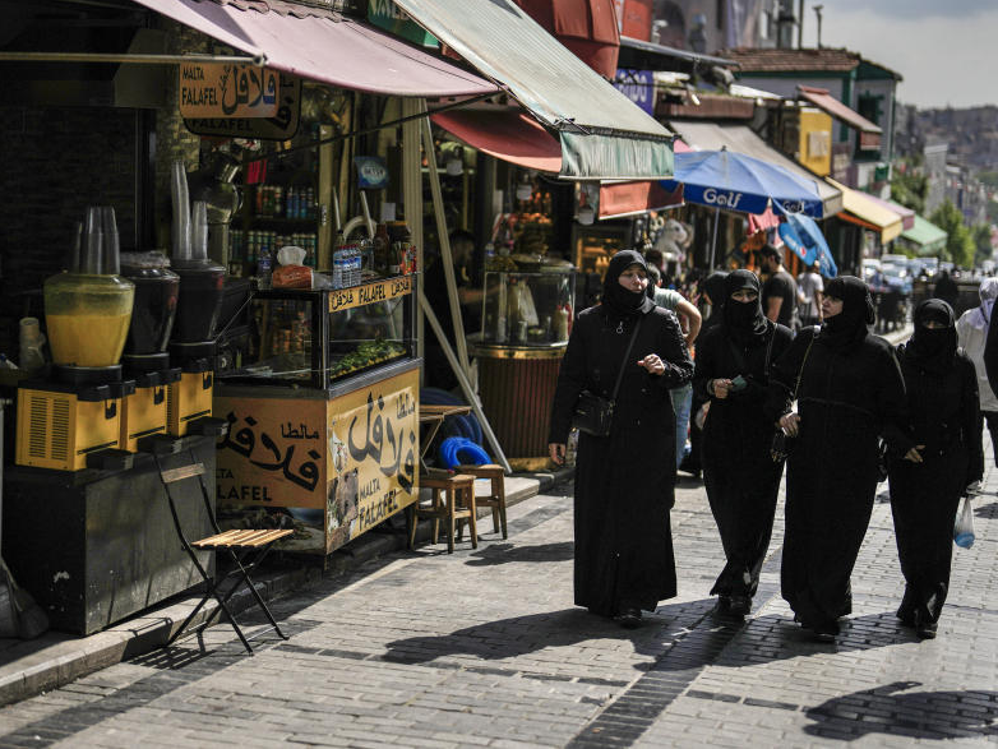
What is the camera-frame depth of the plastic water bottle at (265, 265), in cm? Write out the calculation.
Opposite edges: (264, 248), (264, 288)
True span across the view ≈ 23.0 cm
Span in pixels = 288 - 248 = 40 px
Focal length ≈ 1540 px
Distance = focal length * true span / span in pixels = 1540 * 23.0 / 40 = 885.5 cm
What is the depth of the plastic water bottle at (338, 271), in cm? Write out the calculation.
Opposite edges: (339, 248), (338, 289)
True span across the view ≈ 23.3 cm
Span in pixels = sqrt((339 - 338)^2 + (289 - 248)^2) = 41 px
Distance = focal length * true span / span in pixels = 1540 * 23.3 / 41 = 875.2 cm
